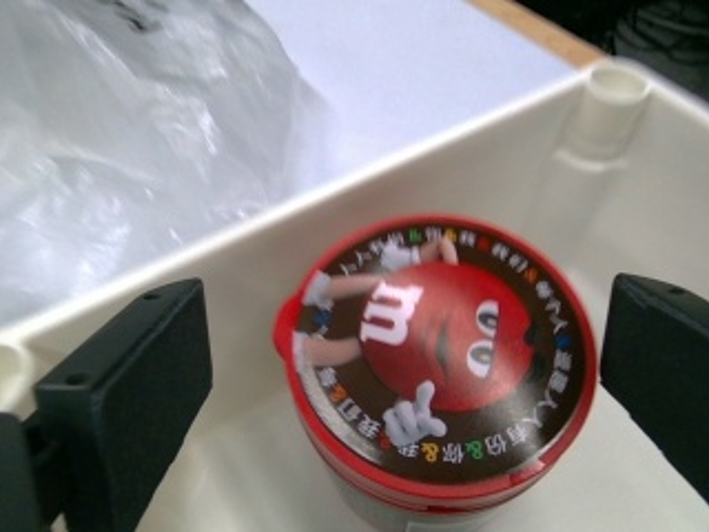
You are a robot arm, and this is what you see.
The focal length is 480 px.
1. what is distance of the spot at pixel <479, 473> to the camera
about 8.2 cm
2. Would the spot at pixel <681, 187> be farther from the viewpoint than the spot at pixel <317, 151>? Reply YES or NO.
NO
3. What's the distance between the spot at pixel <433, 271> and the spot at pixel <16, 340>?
about 8.5 cm
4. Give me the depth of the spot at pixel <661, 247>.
about 15.4 cm
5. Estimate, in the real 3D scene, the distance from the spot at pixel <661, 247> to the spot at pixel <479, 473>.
about 11.4 cm
